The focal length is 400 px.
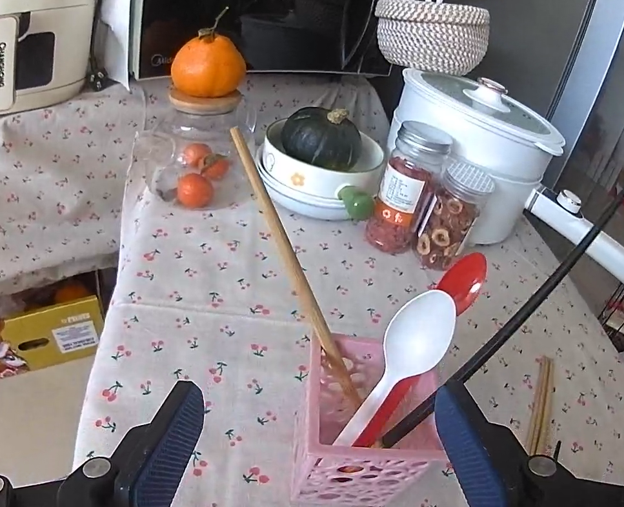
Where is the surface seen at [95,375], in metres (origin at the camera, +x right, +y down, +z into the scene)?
(-0.176, 0.095, 0.274)

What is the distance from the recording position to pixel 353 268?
0.433 meters

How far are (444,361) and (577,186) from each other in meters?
0.717

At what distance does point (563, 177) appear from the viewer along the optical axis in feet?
2.148

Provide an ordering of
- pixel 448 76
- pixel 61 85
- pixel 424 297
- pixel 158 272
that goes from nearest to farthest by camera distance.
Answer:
pixel 424 297
pixel 158 272
pixel 61 85
pixel 448 76

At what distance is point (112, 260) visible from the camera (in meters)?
0.590

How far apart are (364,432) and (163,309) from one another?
0.685ft

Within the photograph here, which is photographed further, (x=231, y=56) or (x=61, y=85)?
(x=61, y=85)

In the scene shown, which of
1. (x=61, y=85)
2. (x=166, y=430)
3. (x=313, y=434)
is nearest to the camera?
(x=166, y=430)

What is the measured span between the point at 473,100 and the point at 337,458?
460mm

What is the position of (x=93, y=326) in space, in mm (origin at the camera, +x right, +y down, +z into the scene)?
(-360, 114, 571)

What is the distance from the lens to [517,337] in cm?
39.9

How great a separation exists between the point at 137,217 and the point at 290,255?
0.320 meters

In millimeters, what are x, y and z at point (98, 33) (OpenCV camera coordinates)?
(-316, -333, 459)

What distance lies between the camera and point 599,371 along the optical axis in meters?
0.374

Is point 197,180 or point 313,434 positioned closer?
point 313,434

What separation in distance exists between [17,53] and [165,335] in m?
0.415

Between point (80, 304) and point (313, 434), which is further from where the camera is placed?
point (80, 304)

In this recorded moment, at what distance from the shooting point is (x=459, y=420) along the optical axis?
0.091 metres

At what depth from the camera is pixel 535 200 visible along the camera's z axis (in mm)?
463

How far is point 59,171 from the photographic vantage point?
47.2 cm

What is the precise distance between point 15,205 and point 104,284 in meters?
0.221

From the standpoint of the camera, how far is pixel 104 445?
230 millimetres
